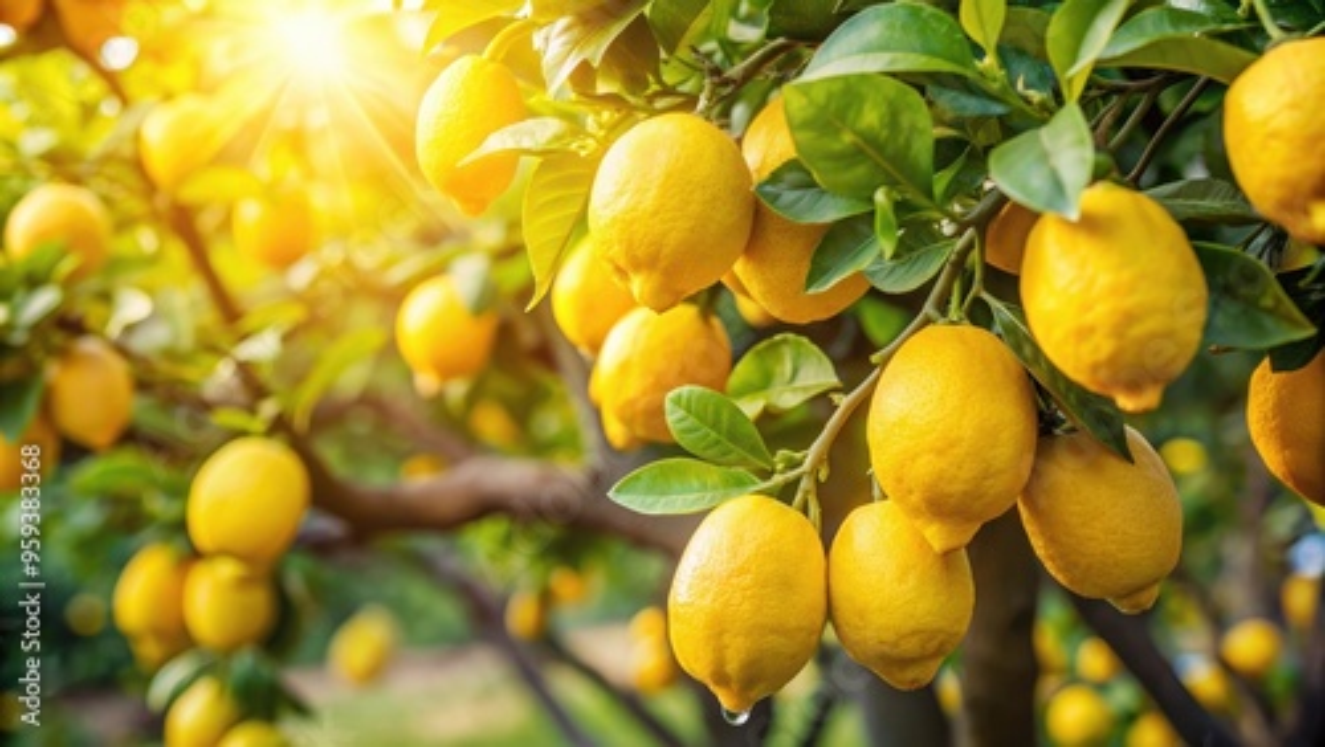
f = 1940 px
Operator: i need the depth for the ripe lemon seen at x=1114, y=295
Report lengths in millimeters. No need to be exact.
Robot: 666 mm
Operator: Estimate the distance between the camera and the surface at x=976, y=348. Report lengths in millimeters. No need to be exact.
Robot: 741 mm
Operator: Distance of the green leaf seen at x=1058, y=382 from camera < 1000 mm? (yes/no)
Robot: yes
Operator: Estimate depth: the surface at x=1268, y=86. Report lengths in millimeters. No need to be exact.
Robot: 673 mm
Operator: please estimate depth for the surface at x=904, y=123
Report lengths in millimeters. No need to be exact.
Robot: 734 mm
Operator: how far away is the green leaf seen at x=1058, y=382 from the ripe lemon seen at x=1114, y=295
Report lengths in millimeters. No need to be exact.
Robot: 82 mm
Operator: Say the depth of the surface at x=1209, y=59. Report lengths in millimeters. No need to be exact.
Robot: 714 mm
